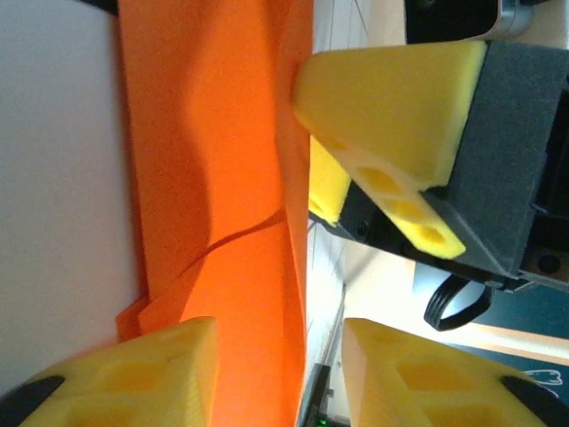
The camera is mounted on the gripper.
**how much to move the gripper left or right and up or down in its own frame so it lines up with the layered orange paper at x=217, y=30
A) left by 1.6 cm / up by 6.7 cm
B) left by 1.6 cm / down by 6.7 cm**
A

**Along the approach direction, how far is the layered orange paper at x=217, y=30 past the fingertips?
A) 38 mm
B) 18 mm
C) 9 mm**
A

